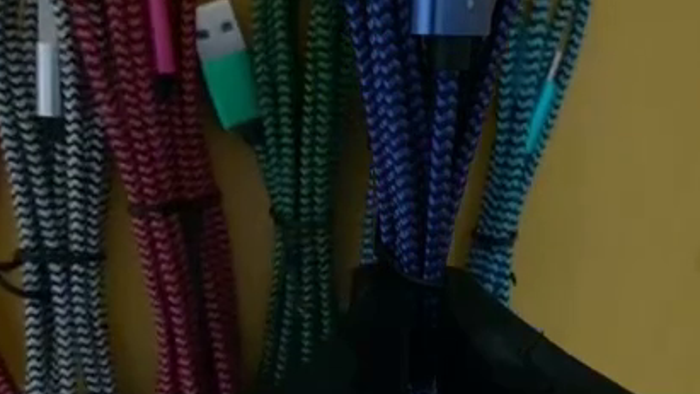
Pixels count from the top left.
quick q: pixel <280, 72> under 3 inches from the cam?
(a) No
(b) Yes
(a) No
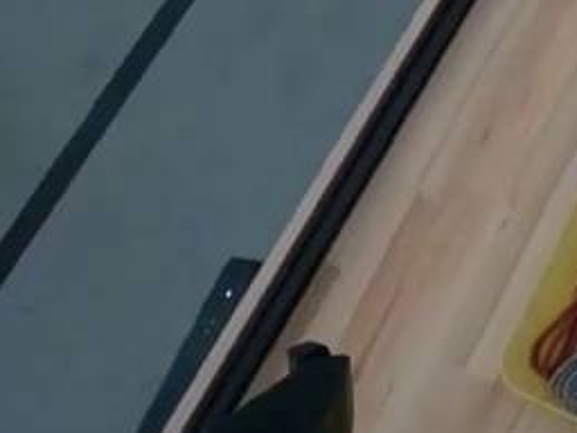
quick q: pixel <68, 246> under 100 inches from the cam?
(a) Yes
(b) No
(a) Yes
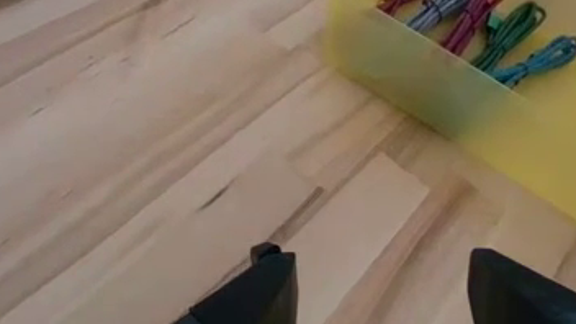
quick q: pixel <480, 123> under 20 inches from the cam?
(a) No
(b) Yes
(b) Yes
